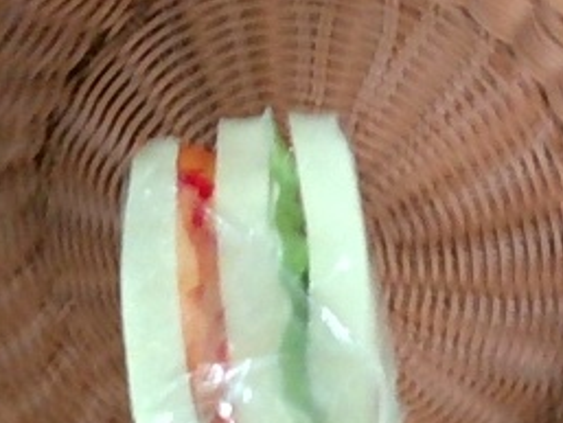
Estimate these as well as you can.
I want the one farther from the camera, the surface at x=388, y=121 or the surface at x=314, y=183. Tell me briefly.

Probably the surface at x=388, y=121.

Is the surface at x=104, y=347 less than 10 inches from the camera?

No.

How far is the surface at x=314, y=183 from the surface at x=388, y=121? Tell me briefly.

That's roughly 6.2 inches.

